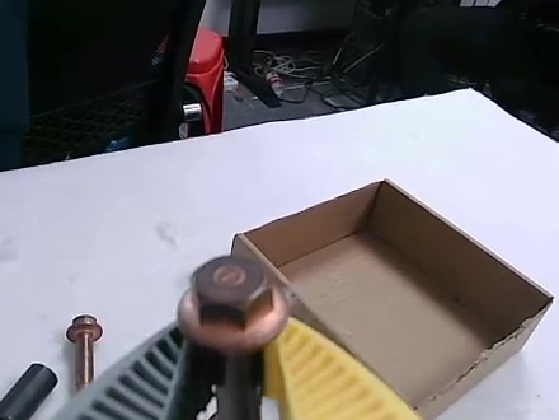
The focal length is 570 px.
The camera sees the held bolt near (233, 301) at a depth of 0.109 m.
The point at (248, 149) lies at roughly 0.551 m from the camera.
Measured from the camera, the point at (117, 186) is 0.472 m away.
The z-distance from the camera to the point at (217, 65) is 1.554 m.
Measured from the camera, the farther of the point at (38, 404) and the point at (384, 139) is the point at (384, 139).
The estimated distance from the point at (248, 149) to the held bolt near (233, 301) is 0.448 m.
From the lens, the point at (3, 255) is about 0.394 m away.
